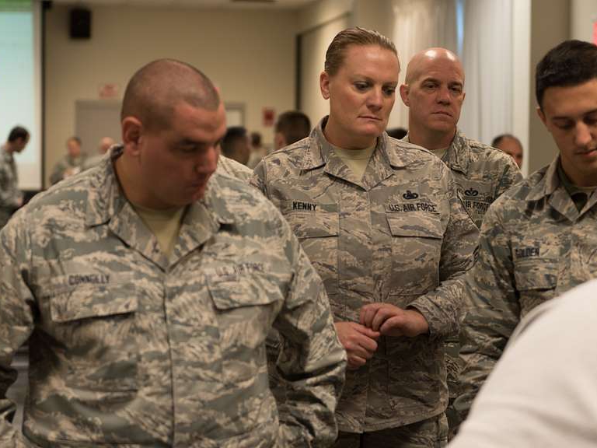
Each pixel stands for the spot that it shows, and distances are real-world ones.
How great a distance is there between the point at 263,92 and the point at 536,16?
21.3ft

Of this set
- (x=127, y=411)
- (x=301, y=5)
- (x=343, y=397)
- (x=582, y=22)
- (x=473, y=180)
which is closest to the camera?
(x=127, y=411)

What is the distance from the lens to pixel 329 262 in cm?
263

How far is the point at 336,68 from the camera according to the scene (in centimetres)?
274

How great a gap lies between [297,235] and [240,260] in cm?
76

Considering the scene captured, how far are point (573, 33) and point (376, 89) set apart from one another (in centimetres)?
575

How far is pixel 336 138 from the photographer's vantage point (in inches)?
108

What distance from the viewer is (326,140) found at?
2760mm

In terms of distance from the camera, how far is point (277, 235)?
1.95m

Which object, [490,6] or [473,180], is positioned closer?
[473,180]

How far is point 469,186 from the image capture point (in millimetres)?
3340

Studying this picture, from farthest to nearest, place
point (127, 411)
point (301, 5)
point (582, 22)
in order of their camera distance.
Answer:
point (301, 5), point (582, 22), point (127, 411)

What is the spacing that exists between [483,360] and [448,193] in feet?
2.01

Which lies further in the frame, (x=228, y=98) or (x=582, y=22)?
(x=228, y=98)

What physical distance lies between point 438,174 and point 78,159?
10.6 m

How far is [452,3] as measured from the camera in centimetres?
960

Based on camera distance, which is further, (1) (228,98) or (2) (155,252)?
(1) (228,98)

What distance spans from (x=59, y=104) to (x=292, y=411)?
39.7ft

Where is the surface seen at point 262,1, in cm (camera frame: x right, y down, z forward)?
(-48, -292, 1311)

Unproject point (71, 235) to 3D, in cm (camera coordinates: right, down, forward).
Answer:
(-41, 2, 179)

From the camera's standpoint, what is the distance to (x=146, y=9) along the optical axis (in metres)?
13.7

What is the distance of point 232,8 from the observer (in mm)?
13728

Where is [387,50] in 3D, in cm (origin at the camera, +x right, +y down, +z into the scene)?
(24, -47, 273)
